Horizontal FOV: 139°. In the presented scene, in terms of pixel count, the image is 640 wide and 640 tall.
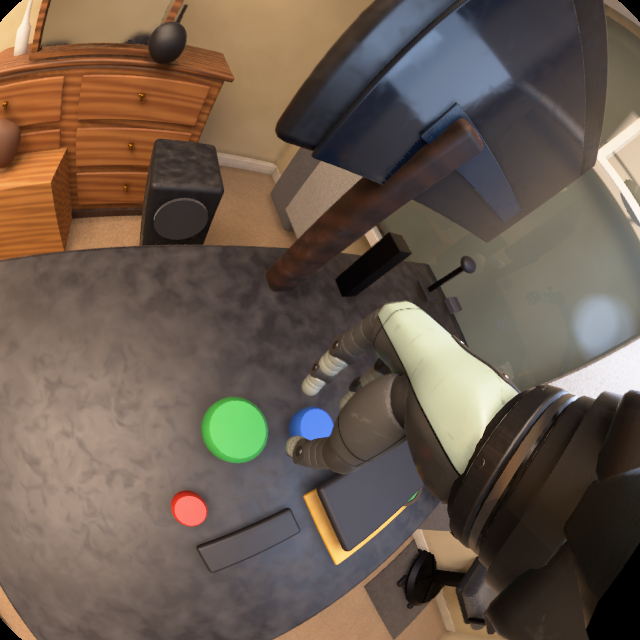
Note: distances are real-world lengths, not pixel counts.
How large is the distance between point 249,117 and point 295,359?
187.3cm

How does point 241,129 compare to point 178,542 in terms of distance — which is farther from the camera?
point 241,129

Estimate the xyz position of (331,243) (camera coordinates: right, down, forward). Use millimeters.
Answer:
(17, -115, 384)

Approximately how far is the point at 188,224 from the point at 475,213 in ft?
2.84

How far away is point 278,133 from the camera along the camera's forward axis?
0.633 feet

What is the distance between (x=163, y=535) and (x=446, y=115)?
0.60 metres

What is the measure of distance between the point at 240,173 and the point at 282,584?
2282 mm

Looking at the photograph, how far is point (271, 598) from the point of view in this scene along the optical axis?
0.786ft

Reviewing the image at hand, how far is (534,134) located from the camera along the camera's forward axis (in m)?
0.23

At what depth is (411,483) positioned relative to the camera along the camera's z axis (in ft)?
1.46

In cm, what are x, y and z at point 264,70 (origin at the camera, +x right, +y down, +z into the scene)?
(-35.8, -160.8, 113.0)

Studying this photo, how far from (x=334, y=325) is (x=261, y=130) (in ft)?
6.05

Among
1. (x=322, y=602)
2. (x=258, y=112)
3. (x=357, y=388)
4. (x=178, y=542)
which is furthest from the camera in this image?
(x=258, y=112)

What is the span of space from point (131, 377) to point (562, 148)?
814 millimetres

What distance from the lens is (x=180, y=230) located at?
0.81 meters

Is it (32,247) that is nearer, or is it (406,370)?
(406,370)

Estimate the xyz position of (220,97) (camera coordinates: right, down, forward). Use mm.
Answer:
(-657, -1469, 1214)

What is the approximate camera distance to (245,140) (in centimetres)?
164.1

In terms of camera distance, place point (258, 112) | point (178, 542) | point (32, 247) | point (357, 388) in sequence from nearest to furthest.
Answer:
point (357, 388) < point (178, 542) < point (32, 247) < point (258, 112)

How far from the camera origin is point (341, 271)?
2.187ft

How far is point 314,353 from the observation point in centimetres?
50.6

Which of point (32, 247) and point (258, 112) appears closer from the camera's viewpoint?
point (32, 247)

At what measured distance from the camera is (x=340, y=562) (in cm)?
32.1
